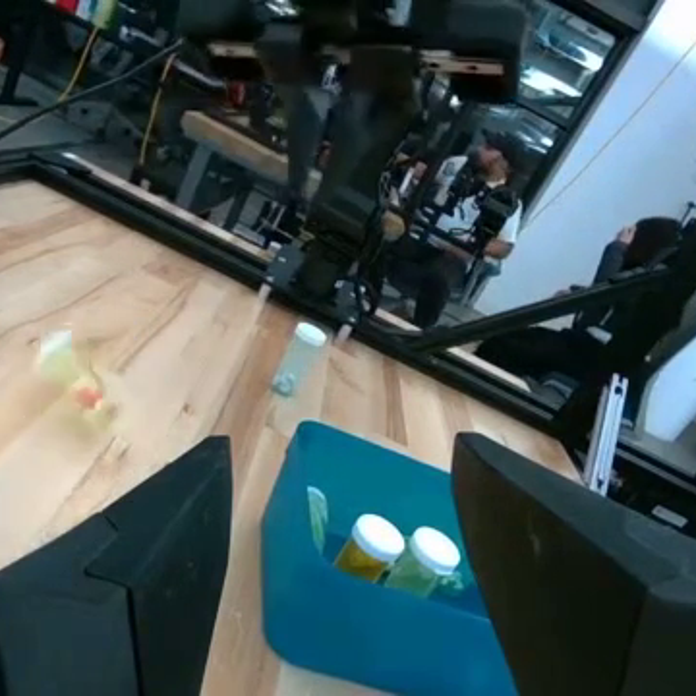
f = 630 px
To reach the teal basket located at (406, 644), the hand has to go right.
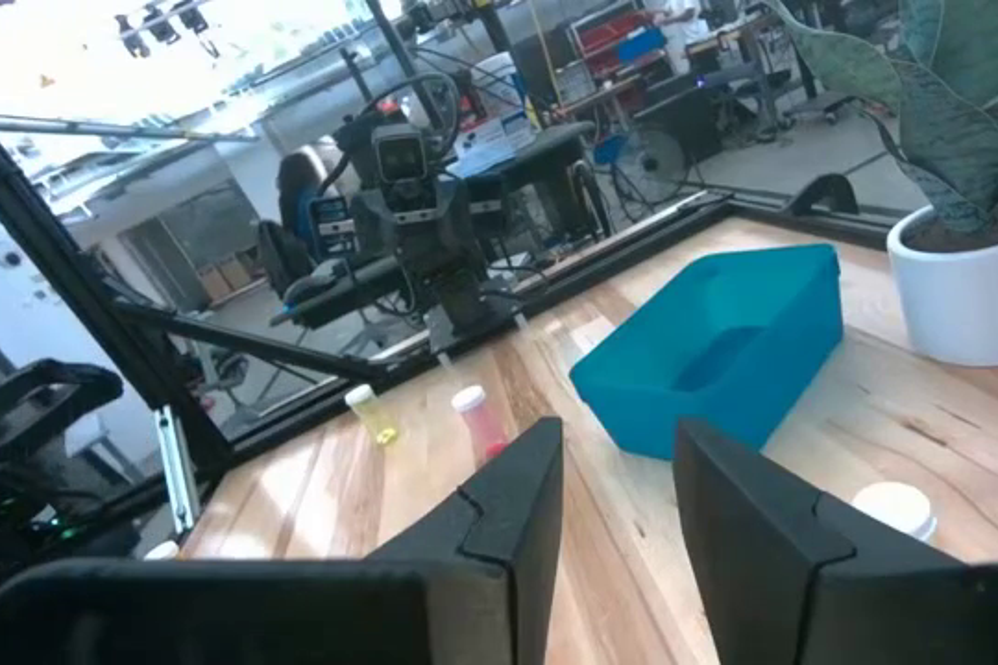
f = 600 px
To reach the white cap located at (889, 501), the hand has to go right.
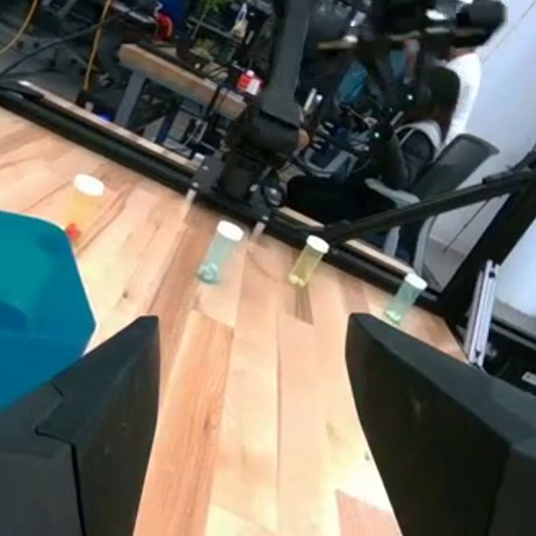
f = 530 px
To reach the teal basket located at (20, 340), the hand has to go left.
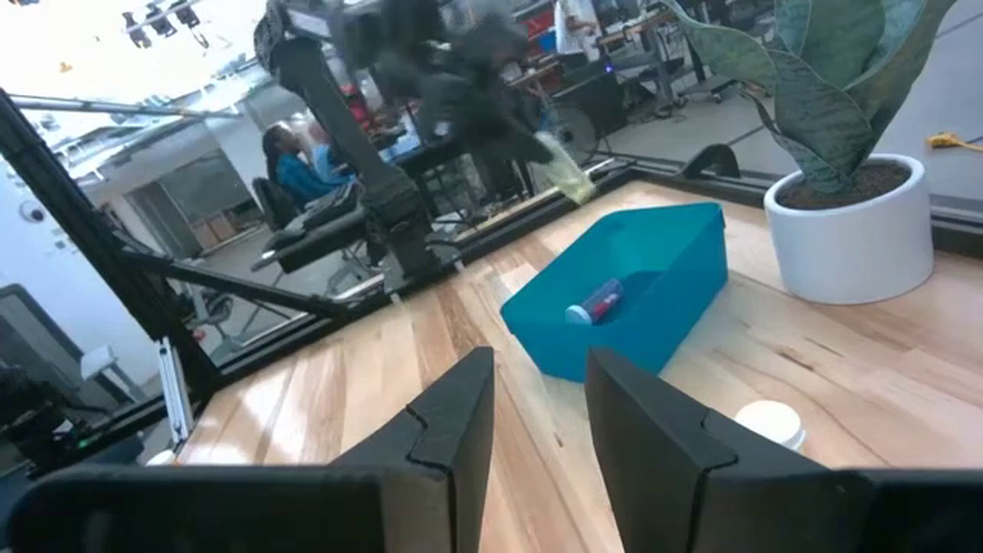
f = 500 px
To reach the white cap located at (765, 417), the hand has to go right.
